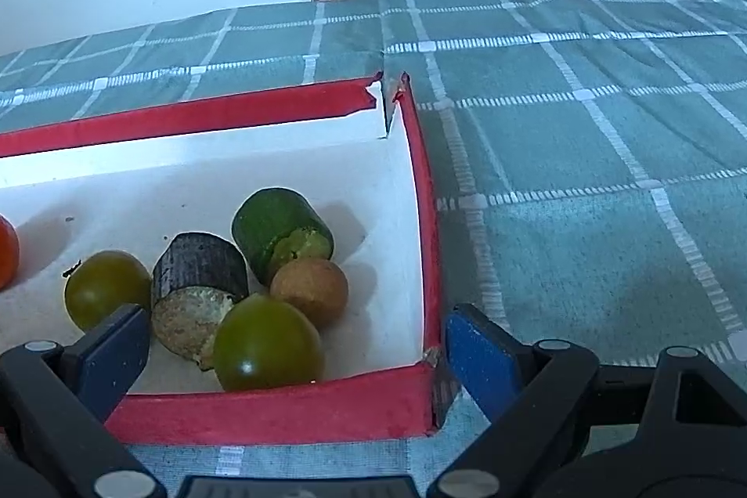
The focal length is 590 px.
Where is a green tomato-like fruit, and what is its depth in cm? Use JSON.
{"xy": [266, 343], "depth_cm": 16.3}
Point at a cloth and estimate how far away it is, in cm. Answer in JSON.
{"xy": [640, 187], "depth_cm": 24.1}
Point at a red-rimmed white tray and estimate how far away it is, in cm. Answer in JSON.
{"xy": [128, 180], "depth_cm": 31.1}
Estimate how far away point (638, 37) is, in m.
0.400
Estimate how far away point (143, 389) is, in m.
0.188
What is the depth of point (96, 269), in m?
0.201
